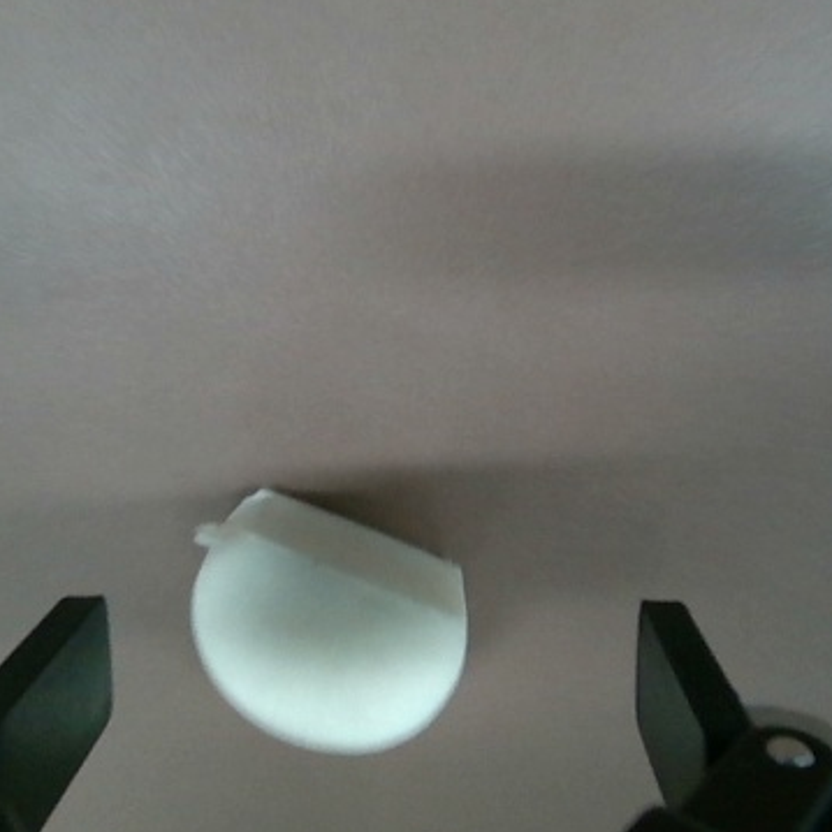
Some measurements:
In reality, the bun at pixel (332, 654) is 6 centimeters wide.
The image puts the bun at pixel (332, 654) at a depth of 20 centimeters.
